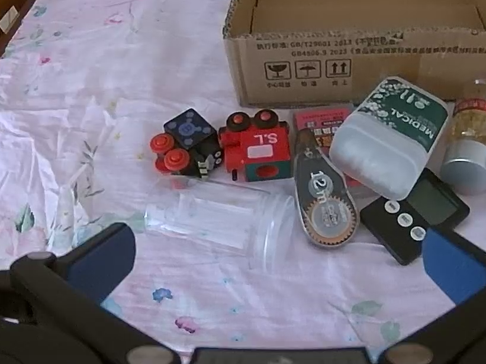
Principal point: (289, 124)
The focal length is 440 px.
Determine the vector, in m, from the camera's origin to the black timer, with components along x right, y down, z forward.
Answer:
0.109, 0.060, 0.300
